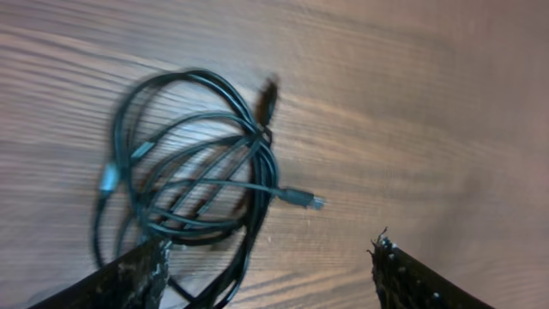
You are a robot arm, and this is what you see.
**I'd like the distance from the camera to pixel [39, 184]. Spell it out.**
eighteen centimetres

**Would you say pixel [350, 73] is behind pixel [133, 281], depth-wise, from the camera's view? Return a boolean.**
true

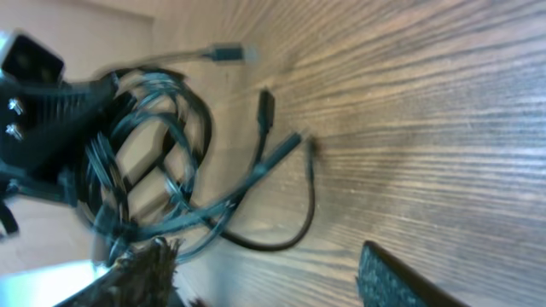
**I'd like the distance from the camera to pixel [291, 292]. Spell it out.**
twenty-eight centimetres

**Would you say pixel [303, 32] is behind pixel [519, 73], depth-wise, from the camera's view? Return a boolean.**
true

